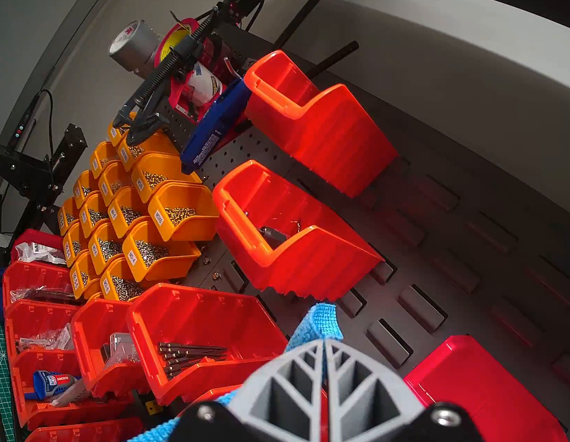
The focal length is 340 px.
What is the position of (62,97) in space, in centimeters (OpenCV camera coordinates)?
(-116.0, -64.9, 172.1)

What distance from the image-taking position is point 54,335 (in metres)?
0.550

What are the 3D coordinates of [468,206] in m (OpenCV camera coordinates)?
(0.188, -0.018, 0.329)

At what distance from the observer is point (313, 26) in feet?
2.385

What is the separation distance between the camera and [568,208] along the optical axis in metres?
0.360

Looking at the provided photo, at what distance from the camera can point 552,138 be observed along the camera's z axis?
0.395 meters

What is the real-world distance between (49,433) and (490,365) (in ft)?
1.719

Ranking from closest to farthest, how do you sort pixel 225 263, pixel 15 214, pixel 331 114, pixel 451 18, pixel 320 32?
pixel 331 114
pixel 225 263
pixel 451 18
pixel 320 32
pixel 15 214

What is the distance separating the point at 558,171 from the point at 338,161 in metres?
0.299

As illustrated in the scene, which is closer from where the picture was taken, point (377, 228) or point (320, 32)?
point (377, 228)

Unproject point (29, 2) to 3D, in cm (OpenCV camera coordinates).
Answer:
(-134.2, -114.5, 154.5)

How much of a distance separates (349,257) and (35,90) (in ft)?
7.324

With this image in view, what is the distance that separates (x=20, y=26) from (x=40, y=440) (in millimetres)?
2091

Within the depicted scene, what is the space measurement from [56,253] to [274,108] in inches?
23.82

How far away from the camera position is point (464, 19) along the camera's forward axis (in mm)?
522

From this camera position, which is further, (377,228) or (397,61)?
(397,61)

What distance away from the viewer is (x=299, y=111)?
0.924ft

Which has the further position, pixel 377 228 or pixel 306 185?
pixel 306 185

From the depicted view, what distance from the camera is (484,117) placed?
0.458m

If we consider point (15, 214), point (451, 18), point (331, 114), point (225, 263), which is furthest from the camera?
point (15, 214)

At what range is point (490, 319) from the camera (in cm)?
28.3

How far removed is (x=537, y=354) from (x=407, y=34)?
1.843ft

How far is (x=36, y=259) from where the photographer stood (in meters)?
0.630
